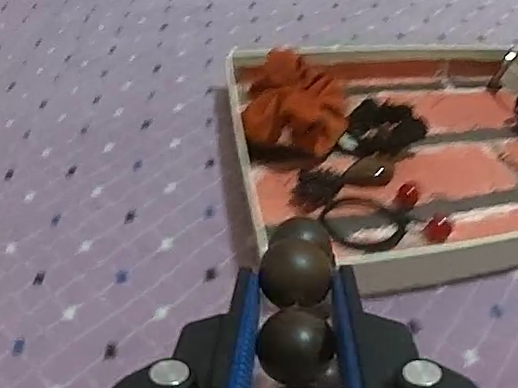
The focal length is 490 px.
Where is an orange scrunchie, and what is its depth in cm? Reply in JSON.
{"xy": [297, 100], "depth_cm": 33.2}
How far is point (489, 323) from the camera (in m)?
0.25
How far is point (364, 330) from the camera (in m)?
0.09
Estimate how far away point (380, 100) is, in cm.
43.4
